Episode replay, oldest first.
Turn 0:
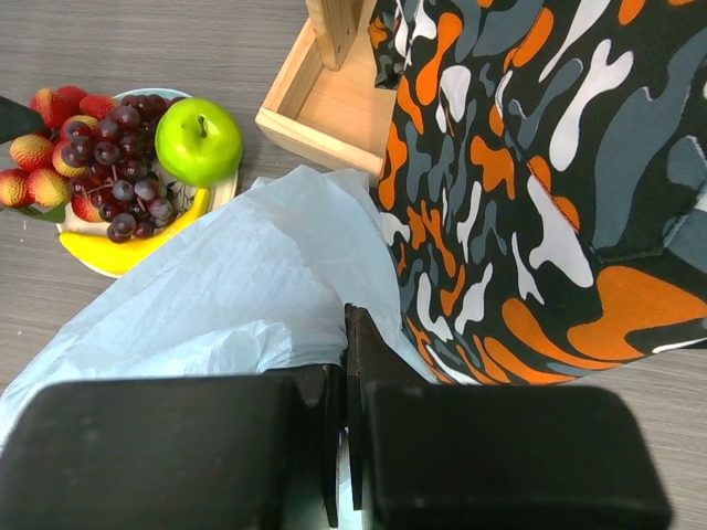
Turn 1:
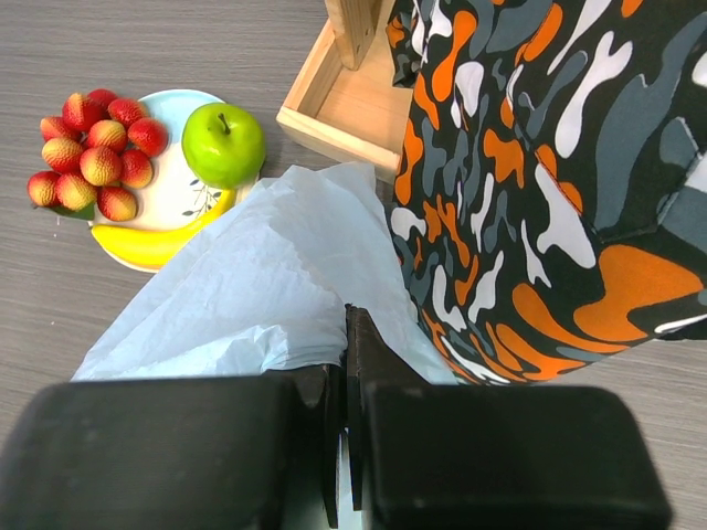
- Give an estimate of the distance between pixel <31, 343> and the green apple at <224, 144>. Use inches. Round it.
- 13 inches.
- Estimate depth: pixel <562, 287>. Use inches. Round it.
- 6 inches.
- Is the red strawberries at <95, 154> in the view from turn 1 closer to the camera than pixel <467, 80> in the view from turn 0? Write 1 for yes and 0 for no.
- 0
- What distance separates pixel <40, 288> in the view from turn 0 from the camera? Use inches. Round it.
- 18 inches.
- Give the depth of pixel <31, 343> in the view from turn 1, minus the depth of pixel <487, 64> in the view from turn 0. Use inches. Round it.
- 11 inches.
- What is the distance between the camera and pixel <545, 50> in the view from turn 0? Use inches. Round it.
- 7 inches.
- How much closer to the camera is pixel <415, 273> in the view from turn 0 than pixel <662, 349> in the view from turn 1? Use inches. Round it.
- 2 inches.
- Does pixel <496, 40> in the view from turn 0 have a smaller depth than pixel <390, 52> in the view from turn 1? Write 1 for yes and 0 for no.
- 1
